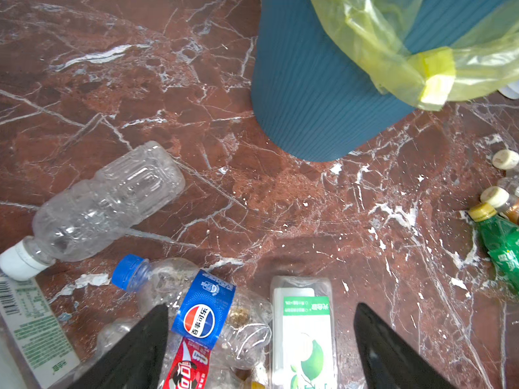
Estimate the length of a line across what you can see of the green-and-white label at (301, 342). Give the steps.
Actual size ≈ 5.1 cm
Edges: (283, 342), (331, 342)
Size in pixels = 331 − 283 = 48 px
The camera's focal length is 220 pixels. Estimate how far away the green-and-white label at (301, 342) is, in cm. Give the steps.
Depth = focal length × actual size ÷ size in pixels = 220 × 5.1 ÷ 48 = 23.4 cm
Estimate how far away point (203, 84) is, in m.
0.327
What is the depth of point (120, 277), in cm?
20.3
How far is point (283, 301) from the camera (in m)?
0.230
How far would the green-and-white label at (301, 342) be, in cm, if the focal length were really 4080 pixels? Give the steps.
Depth = focal length × actual size ÷ size in pixels = 4080 × 5.1 ÷ 48 = 433.5 cm
